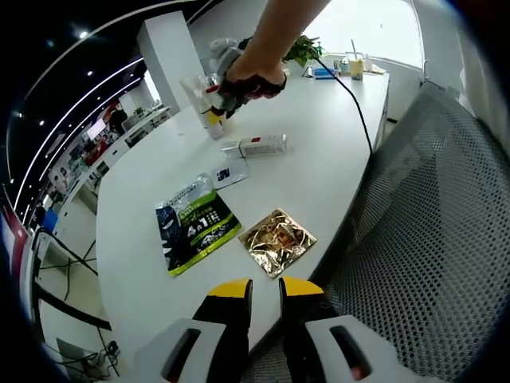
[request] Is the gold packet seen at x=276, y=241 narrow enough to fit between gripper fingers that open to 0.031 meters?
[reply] No
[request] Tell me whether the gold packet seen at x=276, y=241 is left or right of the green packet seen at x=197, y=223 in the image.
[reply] right
